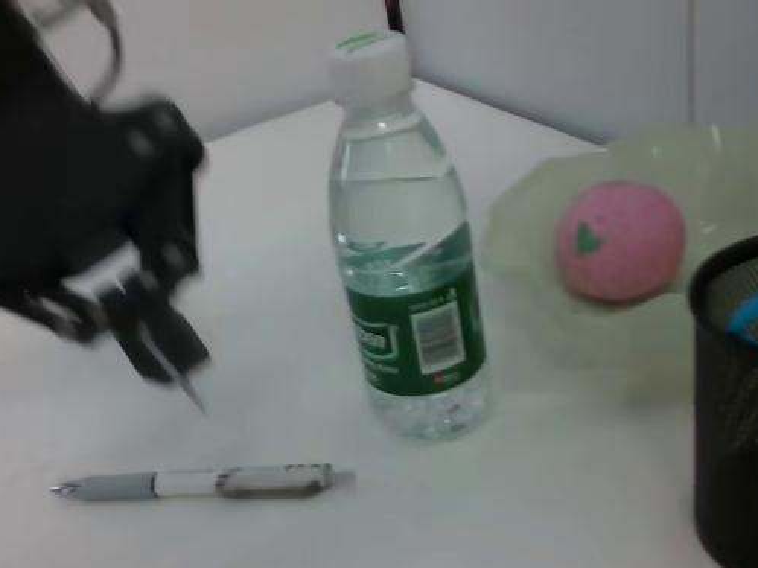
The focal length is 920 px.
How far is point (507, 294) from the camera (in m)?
0.538
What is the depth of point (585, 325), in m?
0.422
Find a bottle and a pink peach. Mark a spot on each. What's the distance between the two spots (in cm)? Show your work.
Bottle: pixel (405, 253), depth ≈ 37.8 cm
Pink peach: pixel (620, 241), depth ≈ 47.3 cm
Offset across the image ≈ 11.2 cm
Depth offset = 47.3 - 37.8 = 9.5 cm
Straight-line distance = √(offset across the image² + depth offset²) = √(11.2² + 9.5²) = 14.7 cm
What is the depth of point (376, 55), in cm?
34.3
